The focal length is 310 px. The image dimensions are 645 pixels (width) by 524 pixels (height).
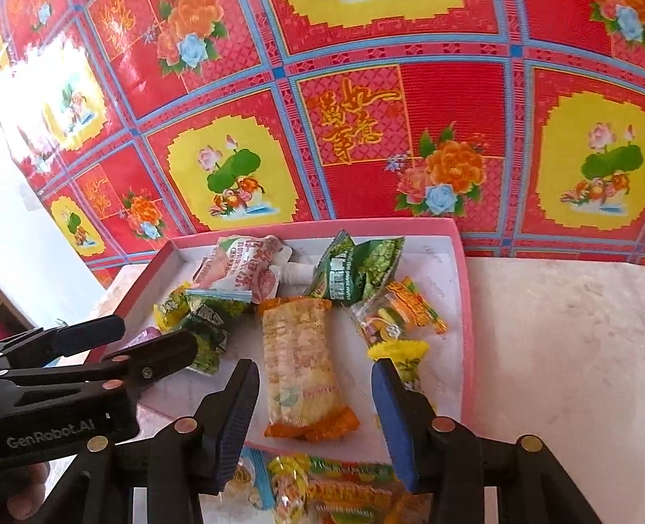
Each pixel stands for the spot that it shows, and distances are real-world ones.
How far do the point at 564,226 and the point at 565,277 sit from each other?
0.040 m

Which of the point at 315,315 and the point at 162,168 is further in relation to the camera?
the point at 162,168

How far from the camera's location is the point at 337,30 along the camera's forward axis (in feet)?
0.481

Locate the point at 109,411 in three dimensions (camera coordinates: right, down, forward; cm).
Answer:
(-6.9, 4.7, 7.3)

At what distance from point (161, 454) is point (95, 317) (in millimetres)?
331

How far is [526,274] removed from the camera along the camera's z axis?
19.7 cm

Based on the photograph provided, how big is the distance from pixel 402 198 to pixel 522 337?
0.129 metres

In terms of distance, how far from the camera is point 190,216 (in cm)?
28.3

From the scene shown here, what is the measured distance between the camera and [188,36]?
15.8 centimetres

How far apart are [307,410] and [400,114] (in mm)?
182

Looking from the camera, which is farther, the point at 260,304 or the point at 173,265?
the point at 173,265

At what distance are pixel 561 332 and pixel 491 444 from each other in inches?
5.53

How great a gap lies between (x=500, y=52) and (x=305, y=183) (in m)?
0.169

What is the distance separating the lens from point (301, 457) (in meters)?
0.116

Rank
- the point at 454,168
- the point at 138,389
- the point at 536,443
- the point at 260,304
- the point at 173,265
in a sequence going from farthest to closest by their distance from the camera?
the point at 173,265 > the point at 260,304 > the point at 454,168 > the point at 138,389 > the point at 536,443

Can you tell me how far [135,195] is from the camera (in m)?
0.277

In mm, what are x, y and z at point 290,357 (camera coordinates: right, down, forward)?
(-18, 54, 169)

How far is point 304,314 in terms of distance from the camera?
19.6 centimetres

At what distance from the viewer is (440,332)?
165mm

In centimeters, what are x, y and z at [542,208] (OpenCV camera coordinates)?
(16.3, -4.3, 18.5)

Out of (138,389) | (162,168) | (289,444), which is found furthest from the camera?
(162,168)

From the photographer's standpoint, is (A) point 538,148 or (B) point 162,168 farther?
(B) point 162,168

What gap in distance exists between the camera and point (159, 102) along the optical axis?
20.0 cm
